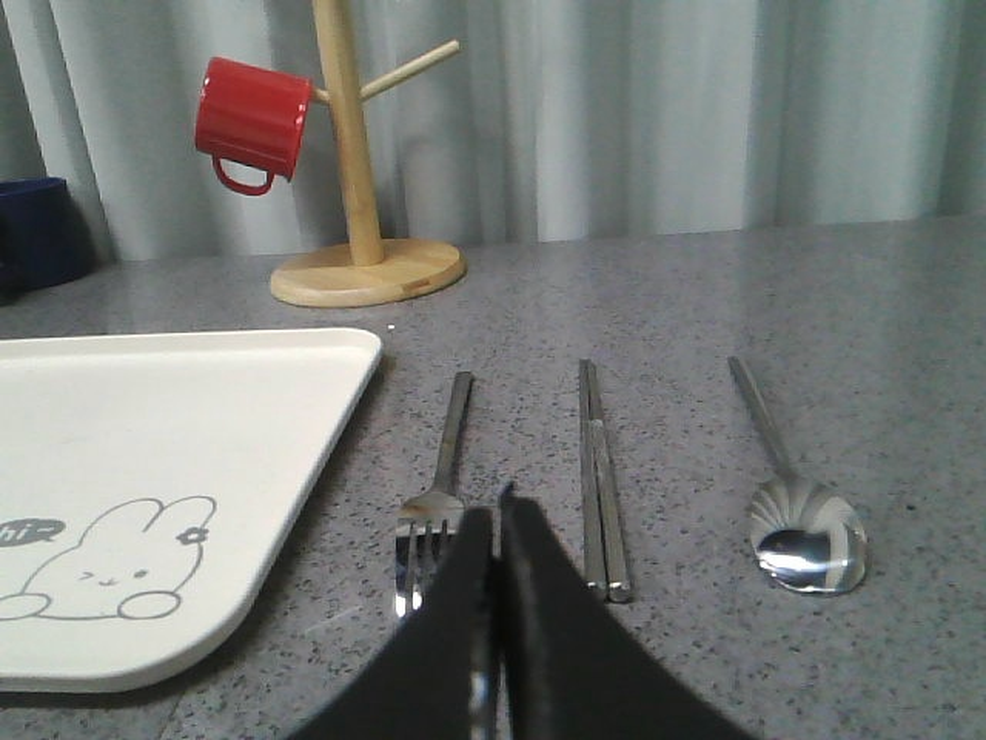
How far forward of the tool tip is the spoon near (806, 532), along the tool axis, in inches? 4.7 in ahead.
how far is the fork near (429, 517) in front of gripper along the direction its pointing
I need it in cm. 13.2 cm ahead.
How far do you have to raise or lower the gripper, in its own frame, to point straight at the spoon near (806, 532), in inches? Go 2.9 in down.
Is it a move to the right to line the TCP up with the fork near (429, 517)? Nope.
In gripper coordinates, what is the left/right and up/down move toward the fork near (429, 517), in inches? It's 1.0 in left and 3.1 in down in the gripper's frame.
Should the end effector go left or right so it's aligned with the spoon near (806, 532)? Easy: right.
